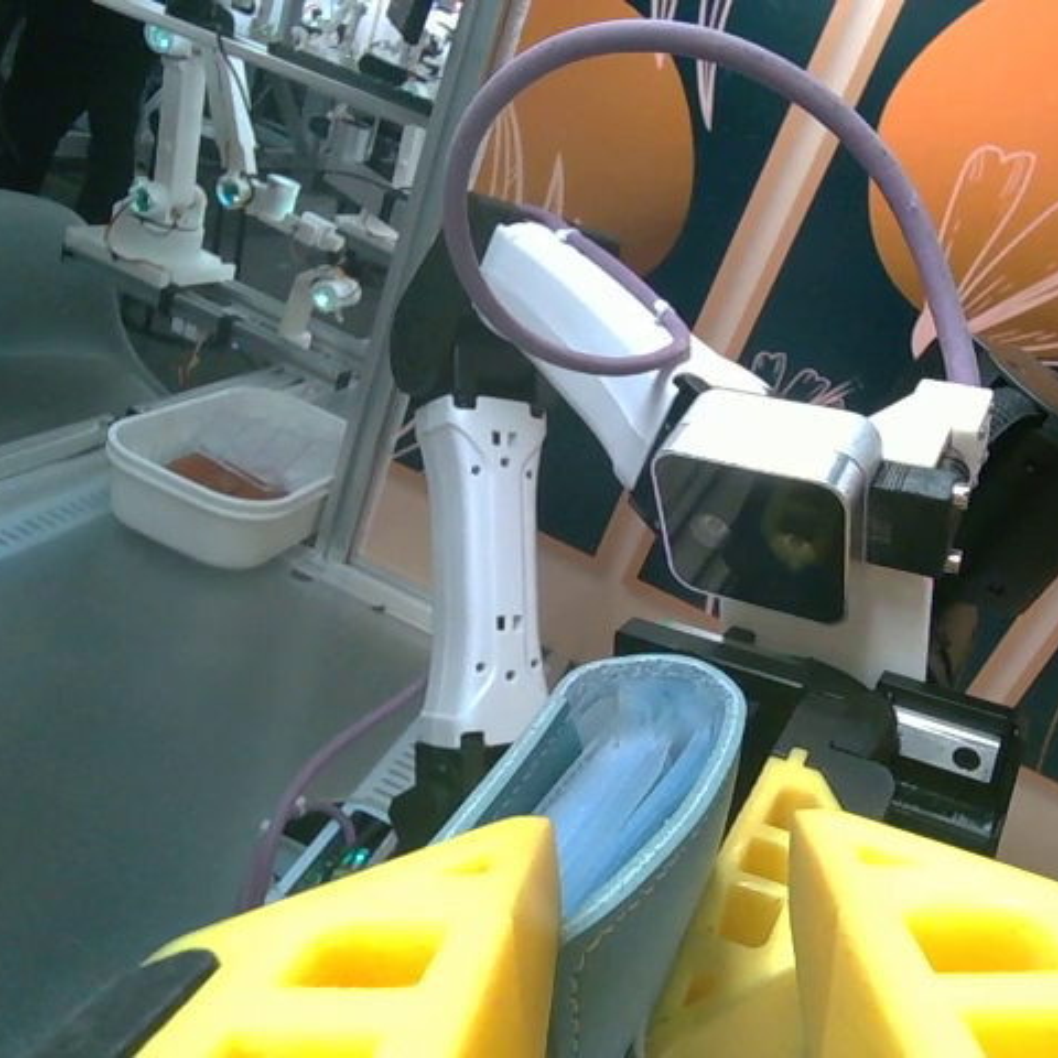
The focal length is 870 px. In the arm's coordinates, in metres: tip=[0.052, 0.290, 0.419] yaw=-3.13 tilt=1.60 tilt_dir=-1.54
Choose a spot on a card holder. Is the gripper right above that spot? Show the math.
Card holder: pixel (627, 759)
Spot straight below the gripper: below the image
Gap right in the image ~ -0.002 m
Gap up in the image ~ 0.029 m
Image right, in the arm's axes = (cos(yaw), sin(yaw)) = (cos(-3.13), sin(-3.13)) = (-1.000, -0.012)
Image up, in the arm's axes = (-sin(yaw), cos(yaw)) = (0.012, -1.000)
Move = gap right * image right + gap up * image up = -0.002 * (-1.000, -0.012) + 0.029 * (0.012, -1.000) = (0.002, -0.029) m
New position = tip + move = (0.052, 0.290) + (0.002, -0.029) = (0.054, 0.261) m
Distance to move = sqrt(0.002**2 + (-0.029)**2) = 0.029 m
Lined up (within 0.02 m)? 0.029 >= 0.02, so no
